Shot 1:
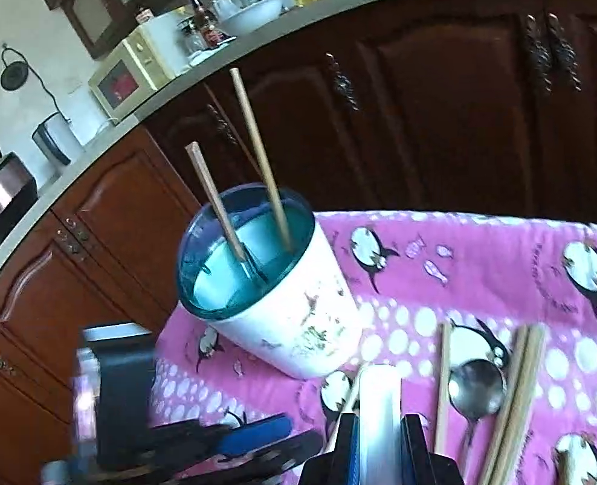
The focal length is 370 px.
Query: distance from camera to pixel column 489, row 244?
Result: 10.1in.
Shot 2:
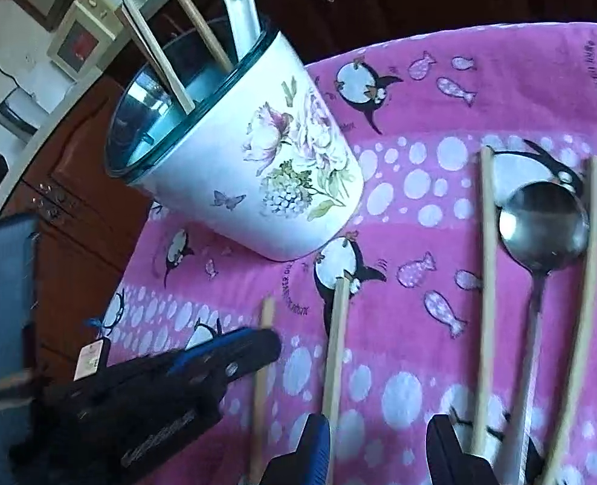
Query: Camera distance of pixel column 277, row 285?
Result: 9.0in.
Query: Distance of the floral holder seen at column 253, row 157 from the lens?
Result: 6.7in.
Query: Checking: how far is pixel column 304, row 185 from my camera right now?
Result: 7.6in.
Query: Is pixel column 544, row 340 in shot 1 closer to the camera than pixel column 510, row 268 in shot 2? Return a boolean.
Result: False
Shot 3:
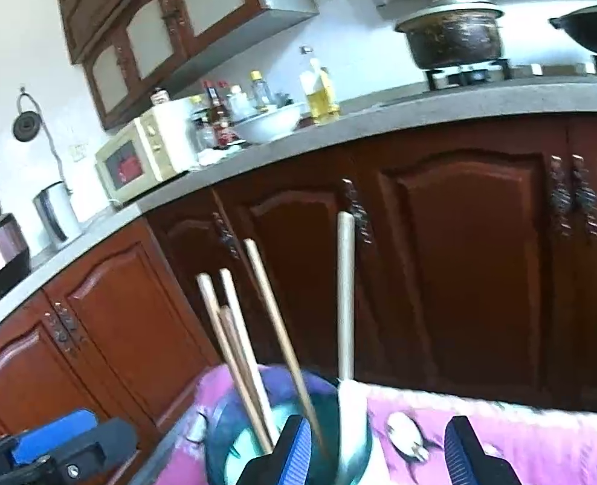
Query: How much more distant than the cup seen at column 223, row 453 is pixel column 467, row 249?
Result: 16.4in.
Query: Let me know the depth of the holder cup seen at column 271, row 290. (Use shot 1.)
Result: 9.1in.
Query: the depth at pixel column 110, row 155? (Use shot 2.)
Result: 7.9in.
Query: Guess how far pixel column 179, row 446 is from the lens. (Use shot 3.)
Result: 16.1in.
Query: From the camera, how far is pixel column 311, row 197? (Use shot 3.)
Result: 31.4in.
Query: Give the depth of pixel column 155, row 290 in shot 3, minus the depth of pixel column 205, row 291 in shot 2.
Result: 36.0in.
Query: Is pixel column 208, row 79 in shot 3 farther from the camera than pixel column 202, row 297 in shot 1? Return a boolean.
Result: True
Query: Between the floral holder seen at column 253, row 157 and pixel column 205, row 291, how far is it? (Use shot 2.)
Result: 5.3in.
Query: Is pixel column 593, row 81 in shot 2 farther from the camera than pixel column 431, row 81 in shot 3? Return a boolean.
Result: False
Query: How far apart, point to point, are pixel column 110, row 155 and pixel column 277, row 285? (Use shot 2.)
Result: 5.3in.
